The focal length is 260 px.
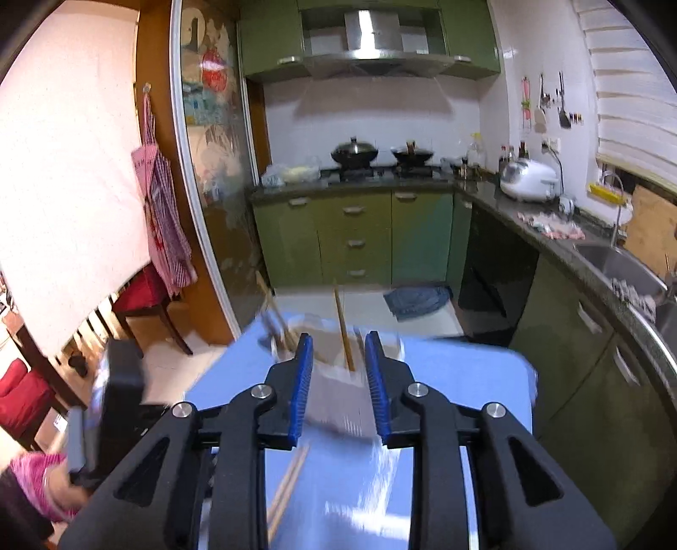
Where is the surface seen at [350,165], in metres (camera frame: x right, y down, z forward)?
(0.090, -0.747, 1.599)

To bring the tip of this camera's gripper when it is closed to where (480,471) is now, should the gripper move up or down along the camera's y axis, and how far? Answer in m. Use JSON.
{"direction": "down", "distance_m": 0.020}

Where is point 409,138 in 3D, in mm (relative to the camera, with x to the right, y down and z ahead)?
(568, -1086, 1760)

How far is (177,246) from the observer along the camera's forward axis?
3.555ft

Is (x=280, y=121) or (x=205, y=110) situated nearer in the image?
(x=205, y=110)

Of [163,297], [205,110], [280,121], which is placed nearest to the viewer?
[205,110]

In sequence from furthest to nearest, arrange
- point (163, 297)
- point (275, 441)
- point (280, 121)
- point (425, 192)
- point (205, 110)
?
1. point (280, 121)
2. point (425, 192)
3. point (163, 297)
4. point (205, 110)
5. point (275, 441)

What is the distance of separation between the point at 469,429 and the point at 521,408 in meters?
0.40

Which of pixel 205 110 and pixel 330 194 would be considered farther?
pixel 330 194

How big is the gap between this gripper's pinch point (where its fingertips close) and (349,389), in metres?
0.15

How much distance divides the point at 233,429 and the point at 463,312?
5.297 ft

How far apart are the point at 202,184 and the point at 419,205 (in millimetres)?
1227

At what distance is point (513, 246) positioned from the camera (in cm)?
83.9

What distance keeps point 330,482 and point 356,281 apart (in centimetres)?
159.5

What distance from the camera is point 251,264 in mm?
1632

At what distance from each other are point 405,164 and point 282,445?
1788 mm

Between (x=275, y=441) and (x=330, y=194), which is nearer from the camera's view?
(x=275, y=441)

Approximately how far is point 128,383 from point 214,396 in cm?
34.8

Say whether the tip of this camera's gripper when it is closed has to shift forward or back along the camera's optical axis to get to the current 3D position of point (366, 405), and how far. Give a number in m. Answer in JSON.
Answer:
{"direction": "forward", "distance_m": 0.132}

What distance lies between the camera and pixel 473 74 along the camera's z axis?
50.17 inches

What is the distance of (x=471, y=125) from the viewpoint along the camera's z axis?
1634 millimetres

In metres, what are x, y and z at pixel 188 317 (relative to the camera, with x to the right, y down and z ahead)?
(-1.164, 0.305, 1.805)

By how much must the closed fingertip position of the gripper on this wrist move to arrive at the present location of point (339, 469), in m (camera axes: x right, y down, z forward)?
(0.003, 0.221, 0.155)

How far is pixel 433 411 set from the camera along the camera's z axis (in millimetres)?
68

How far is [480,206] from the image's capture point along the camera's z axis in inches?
42.56

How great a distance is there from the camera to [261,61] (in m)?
1.20

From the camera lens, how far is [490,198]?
1.09 metres
